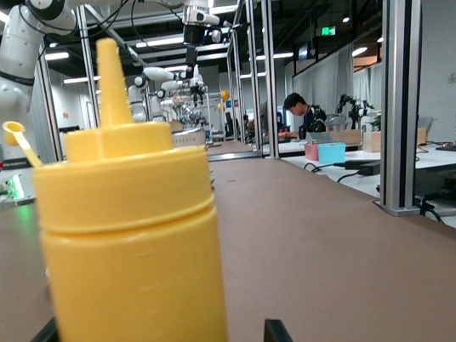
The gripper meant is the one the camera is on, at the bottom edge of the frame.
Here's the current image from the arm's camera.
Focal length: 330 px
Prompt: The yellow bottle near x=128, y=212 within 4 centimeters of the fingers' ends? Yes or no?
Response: No

